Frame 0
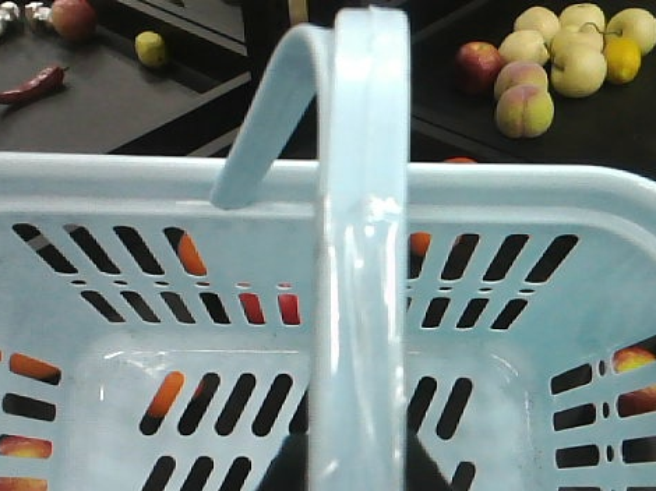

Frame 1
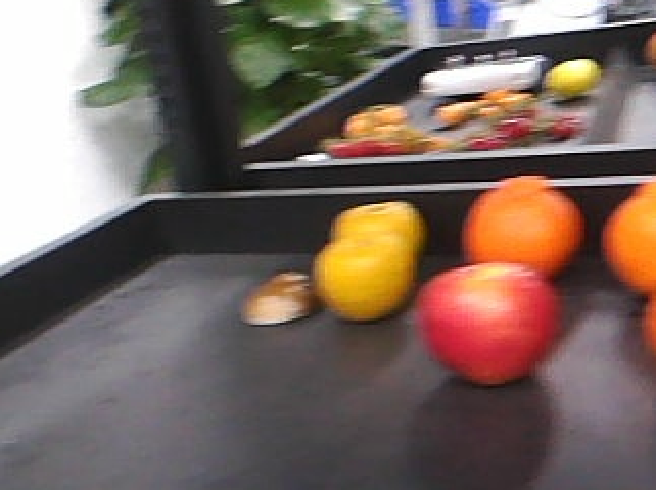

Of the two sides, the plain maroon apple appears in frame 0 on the right.
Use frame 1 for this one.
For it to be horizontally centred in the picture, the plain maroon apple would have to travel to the left.
